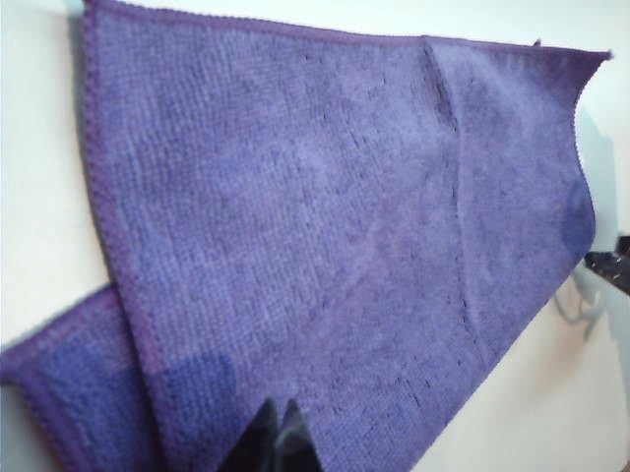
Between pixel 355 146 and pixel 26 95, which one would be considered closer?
pixel 26 95

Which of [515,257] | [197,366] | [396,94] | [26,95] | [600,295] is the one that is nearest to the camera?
[26,95]

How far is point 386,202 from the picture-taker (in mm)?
171

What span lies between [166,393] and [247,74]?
92 mm

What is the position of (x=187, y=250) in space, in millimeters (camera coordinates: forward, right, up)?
(120, -36, -3)

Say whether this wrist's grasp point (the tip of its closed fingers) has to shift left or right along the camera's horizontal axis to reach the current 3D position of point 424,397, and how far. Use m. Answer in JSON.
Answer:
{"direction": "right", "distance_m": 0.051}

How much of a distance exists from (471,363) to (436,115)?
114 millimetres

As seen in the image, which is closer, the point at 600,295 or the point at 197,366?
the point at 197,366

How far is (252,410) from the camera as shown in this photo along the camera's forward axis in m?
0.13

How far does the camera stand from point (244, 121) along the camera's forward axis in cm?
13.3

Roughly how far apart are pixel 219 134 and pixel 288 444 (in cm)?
8.4

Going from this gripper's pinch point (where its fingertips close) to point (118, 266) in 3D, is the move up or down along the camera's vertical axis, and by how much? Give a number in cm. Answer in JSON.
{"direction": "up", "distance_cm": 3.1}

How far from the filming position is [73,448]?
0.10 metres

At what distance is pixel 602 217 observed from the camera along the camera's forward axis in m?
0.38

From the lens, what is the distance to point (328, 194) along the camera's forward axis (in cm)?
15.2

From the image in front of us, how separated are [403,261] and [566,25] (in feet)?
0.83

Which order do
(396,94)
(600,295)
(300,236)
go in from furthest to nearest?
(600,295) → (396,94) → (300,236)

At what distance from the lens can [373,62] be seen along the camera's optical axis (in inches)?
6.78

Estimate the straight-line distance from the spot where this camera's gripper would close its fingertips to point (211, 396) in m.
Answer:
0.03

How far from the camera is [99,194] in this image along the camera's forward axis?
0.11 meters

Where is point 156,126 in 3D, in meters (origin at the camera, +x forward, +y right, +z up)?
(0.114, -0.042, 0.028)

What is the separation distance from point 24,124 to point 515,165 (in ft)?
0.74

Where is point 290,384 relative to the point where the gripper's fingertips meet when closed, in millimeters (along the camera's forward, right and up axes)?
(47, -1, -9)

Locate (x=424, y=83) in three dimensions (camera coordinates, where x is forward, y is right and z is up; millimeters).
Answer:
(191, 43, 66)

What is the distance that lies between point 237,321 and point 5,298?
0.179 feet

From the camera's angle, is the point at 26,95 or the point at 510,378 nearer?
the point at 26,95

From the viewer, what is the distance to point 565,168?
0.29 m
